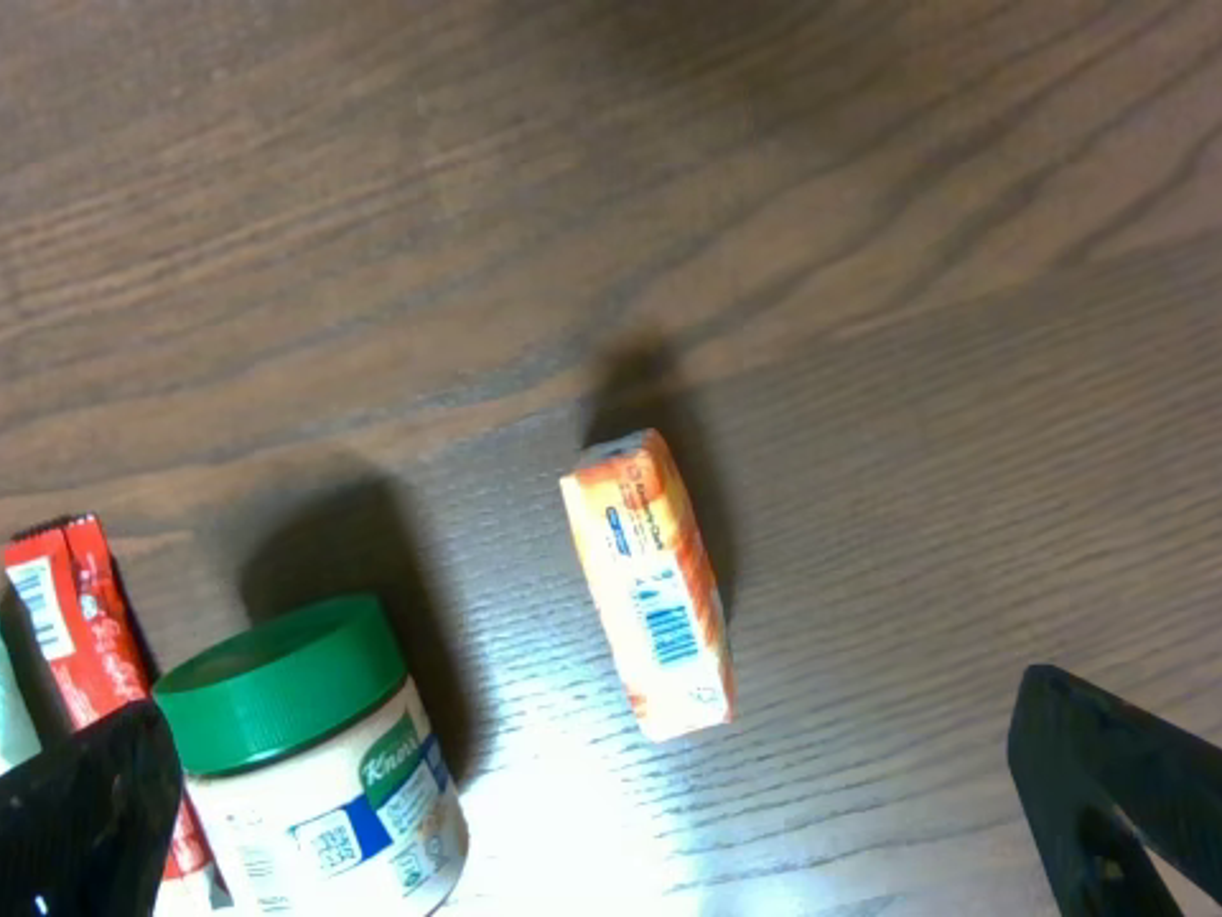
- the jar seen at 316,778 ↔ the orange box seen at 635,531 distance: 10.2 centimetres
- the orange box seen at 635,531 longest dimension: 7.7 centimetres
- width across the orange box seen at 635,531: 3.1 centimetres
- the jar vs the slim red stick packet seen at 57,556 farther: The slim red stick packet
